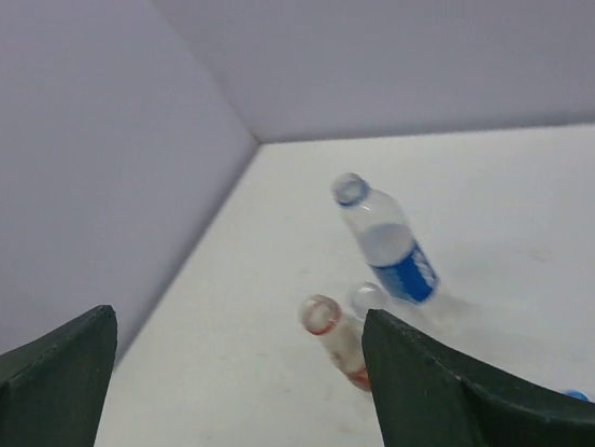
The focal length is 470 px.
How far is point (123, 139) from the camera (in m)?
0.814
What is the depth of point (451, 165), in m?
0.678
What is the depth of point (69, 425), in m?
0.110
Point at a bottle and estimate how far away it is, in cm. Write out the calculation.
Pixel: (370, 209)
Edges: (362, 252), (409, 226)
Apparent size = √((409 − 362)² + (252 − 226)²) = 54 px
Real size ≈ 5.0 cm
Distance = focal length × real size ÷ apparent size = 470 × 5.0 ÷ 54 = 43.5 cm
